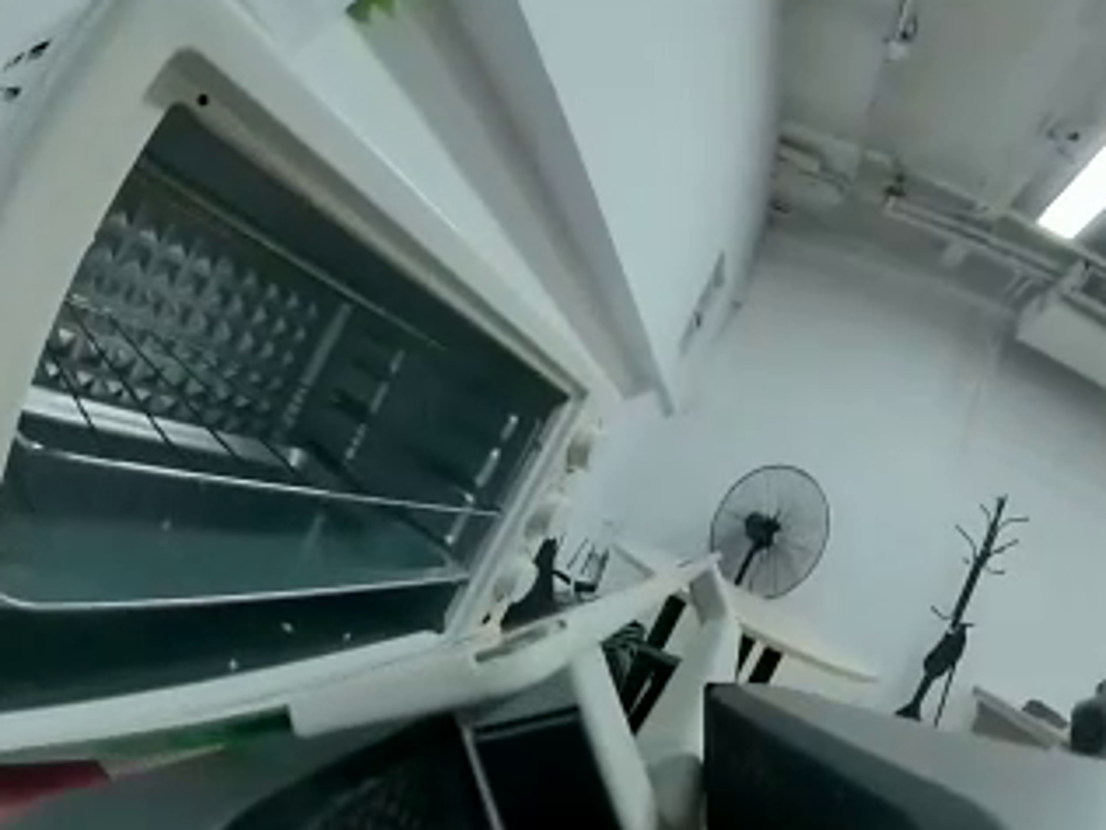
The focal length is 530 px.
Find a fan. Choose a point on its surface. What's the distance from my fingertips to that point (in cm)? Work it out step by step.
Where the fingertips would meet: pixel (631, 687), depth ≈ 11.0 cm
Fan: pixel (771, 530), depth ≈ 282.2 cm
Ahead = object depth - fingertip depth = 282.2 - 11.0 = 271.2 cm
Right of the fingertips ≈ 96.8 cm
Down from the fingertips ≈ 42.2 cm
Distance = √(ahead² + right² + down²) = √(271.2² + 96.8² + 42.2²) = 291.0 cm
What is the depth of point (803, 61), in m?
2.041
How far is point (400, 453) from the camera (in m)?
0.424
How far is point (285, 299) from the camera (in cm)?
40.0
